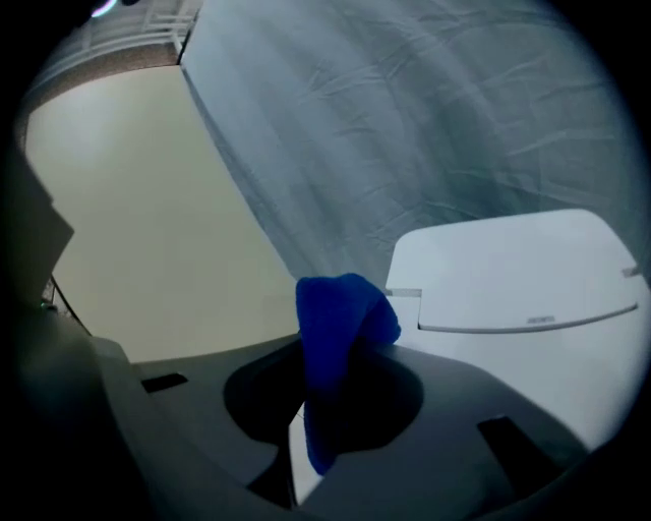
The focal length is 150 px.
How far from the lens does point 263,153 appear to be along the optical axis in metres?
0.459

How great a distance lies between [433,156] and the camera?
23.8 cm

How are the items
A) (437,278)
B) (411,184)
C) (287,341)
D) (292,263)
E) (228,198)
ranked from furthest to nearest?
(292,263), (228,198), (411,184), (437,278), (287,341)

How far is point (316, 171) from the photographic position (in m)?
0.409

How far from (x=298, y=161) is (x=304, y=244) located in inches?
13.50

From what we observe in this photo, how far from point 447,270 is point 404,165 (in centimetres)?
24.6

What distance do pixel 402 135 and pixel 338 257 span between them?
444 millimetres

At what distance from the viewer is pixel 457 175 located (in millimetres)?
232

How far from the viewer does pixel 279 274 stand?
0.803 meters

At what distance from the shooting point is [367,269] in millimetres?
542

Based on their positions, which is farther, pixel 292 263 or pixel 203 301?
pixel 292 263

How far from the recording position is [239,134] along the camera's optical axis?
452 mm

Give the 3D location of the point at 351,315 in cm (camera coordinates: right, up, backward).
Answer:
(1.4, -3.3, -8.6)

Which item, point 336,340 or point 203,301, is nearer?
point 336,340

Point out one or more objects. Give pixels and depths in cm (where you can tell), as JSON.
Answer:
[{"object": "pale blue sheet", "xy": [407, 133], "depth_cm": 23.8}, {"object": "white toilet lid", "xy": [512, 278]}, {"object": "blue cloth", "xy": [341, 331], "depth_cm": 8.1}]

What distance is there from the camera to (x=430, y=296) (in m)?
0.160

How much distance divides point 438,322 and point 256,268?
2.415 feet

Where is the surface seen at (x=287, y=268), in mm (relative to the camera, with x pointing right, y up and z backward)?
(-225, -52, -854)
